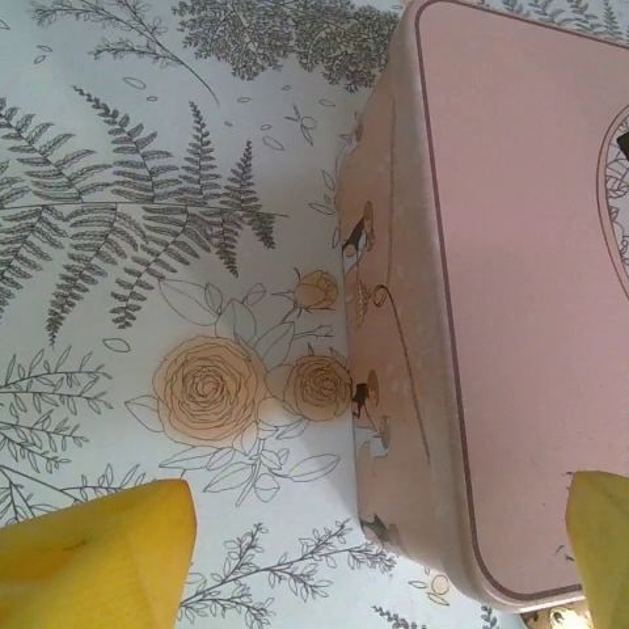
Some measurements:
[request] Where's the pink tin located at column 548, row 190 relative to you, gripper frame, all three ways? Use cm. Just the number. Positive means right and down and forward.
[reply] [5.2, -3.8, 8.6]
